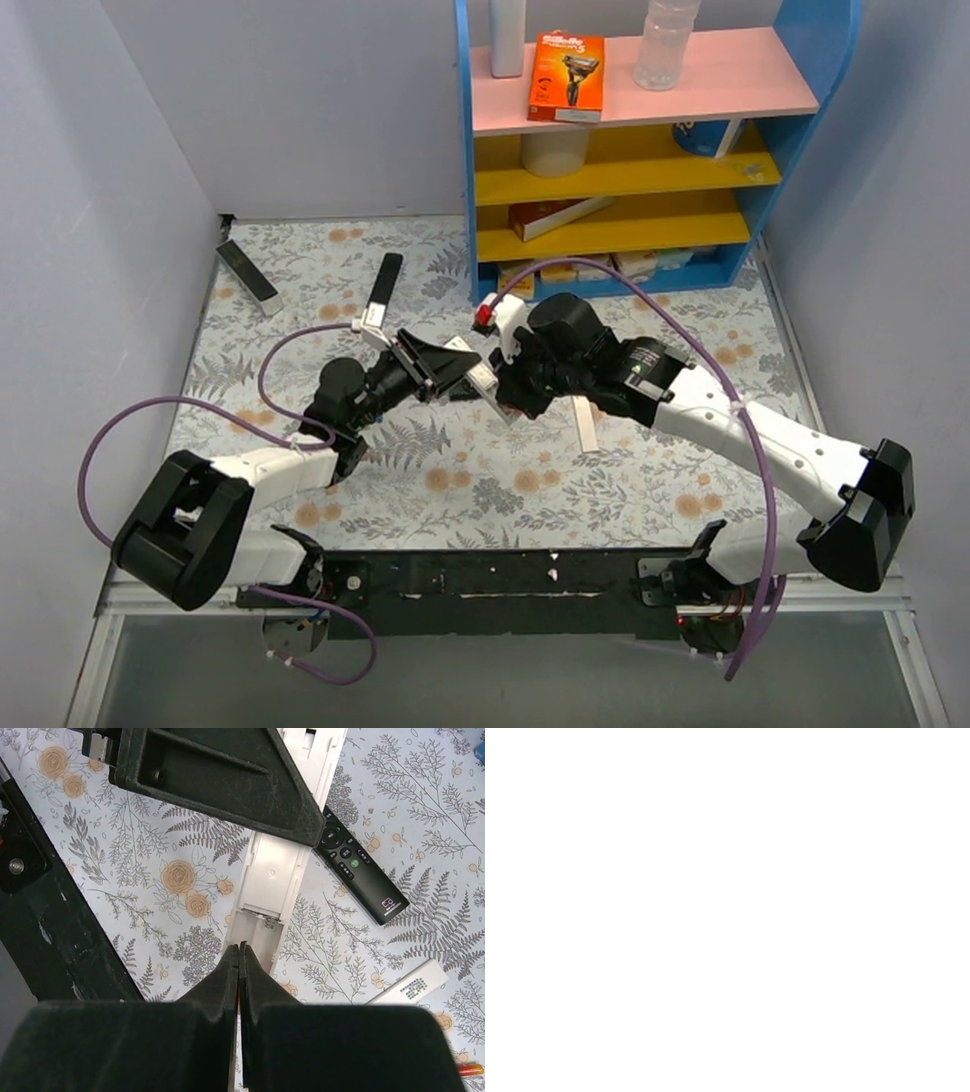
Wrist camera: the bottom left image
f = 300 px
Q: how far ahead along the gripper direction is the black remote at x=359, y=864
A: About 16.5 centimetres, forward only.
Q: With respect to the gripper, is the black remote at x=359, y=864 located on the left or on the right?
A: Right, that's it.
